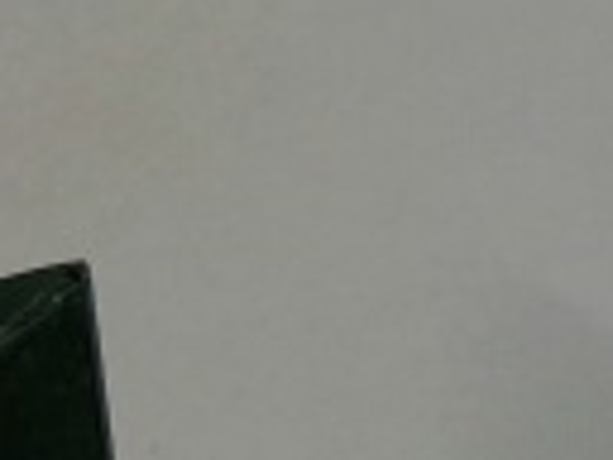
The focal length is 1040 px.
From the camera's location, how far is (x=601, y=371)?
0.495 ft

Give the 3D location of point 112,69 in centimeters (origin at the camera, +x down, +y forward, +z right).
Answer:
(-3.7, 24.8, -4.2)

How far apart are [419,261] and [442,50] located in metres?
0.053

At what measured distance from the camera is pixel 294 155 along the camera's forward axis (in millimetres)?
207

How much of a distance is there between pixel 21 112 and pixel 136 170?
4.3 cm

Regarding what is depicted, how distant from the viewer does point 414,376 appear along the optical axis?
16.4cm

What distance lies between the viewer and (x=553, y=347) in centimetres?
15.7

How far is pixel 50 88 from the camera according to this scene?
25.3 cm

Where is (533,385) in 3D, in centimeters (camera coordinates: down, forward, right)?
(2.4, 15.4, 3.4)

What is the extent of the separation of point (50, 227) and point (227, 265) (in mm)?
46

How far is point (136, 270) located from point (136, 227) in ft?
0.037

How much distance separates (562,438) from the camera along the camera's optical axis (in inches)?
5.80

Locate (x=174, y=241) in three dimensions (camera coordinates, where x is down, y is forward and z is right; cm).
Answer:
(0.2, 20.5, -2.4)

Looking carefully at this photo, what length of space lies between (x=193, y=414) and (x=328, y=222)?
41 millimetres

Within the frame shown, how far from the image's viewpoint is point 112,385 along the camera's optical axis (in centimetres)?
18.7

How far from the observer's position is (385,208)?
0.189 m

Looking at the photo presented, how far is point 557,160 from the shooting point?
7.07 inches
